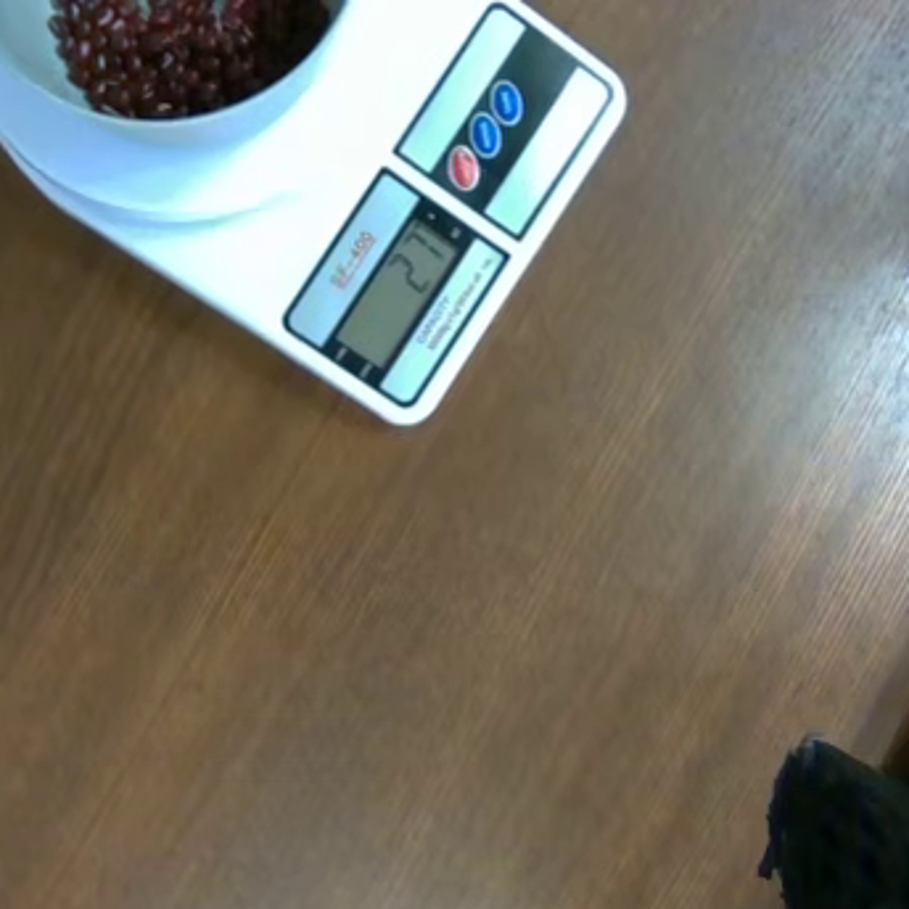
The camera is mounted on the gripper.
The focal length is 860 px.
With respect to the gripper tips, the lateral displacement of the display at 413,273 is 0.4 inches right.
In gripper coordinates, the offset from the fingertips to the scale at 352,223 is 0.5 inches left, 0.8 inches up and 9.5 inches forward.
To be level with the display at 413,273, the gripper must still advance 9.4 inches.
